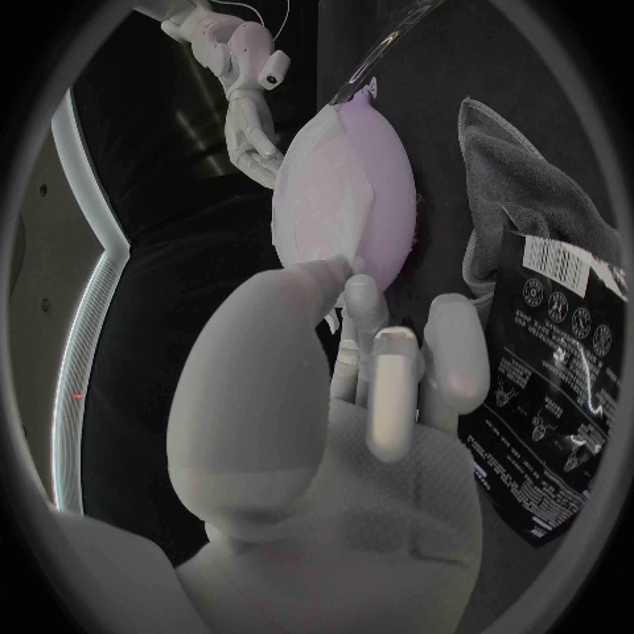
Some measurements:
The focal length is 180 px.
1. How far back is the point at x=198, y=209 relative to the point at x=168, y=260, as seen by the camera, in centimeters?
~16.7 cm
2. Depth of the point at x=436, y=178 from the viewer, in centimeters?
~13.1 cm
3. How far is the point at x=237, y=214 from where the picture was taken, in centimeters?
~104.6 cm
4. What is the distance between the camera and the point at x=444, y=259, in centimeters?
~14.8 cm
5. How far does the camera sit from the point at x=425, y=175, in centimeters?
~14.2 cm
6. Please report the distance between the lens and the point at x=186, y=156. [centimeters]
~77.5 cm
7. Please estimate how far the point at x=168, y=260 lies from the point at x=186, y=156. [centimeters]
~56.9 cm
